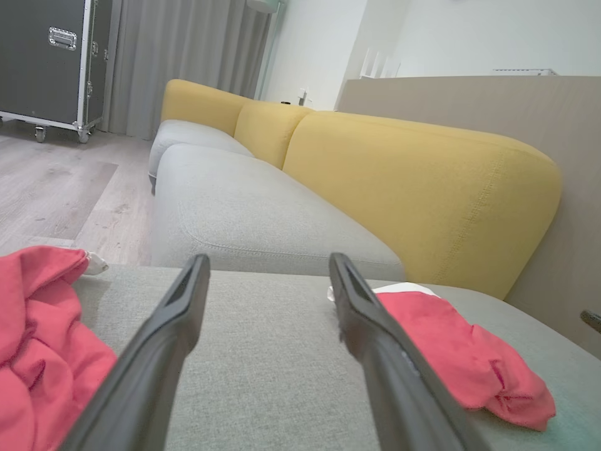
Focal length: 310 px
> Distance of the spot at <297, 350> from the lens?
26.5cm
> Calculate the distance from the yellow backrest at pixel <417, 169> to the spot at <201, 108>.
210.6cm
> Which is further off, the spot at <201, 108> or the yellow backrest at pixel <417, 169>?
the spot at <201, 108>
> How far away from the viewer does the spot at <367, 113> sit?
161.1cm
